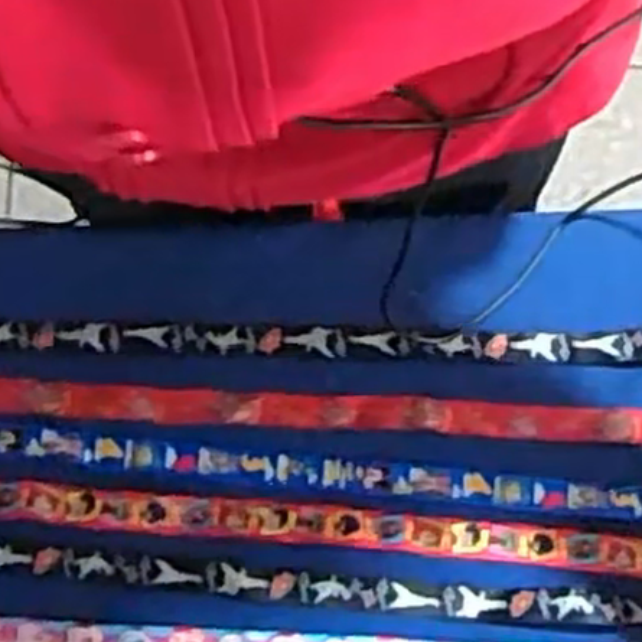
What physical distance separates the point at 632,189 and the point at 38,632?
422 mm

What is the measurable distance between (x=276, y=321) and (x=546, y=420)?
0.168 meters

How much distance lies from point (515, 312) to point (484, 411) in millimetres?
68

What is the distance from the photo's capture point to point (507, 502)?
587 millimetres

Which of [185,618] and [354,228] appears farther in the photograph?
[354,228]

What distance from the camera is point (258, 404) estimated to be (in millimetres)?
610

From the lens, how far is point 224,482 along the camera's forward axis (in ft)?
1.965

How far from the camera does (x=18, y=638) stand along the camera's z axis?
58.0 cm

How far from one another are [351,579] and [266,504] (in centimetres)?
6.3

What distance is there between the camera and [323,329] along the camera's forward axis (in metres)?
0.625

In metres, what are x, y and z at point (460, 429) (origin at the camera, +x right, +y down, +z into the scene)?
(0.080, 0.062, 0.596)

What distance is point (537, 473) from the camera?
1.935 feet

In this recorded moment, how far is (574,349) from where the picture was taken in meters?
0.610

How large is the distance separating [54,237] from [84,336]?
0.218ft

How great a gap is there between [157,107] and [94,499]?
0.372 metres

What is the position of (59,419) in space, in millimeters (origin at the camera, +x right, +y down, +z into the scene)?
(-148, 57, 615)

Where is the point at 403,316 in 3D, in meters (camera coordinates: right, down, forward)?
(0.049, -0.002, 0.628)

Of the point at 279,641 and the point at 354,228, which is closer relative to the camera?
the point at 279,641

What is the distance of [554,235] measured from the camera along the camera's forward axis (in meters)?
0.636

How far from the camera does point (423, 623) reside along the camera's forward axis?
0.568m
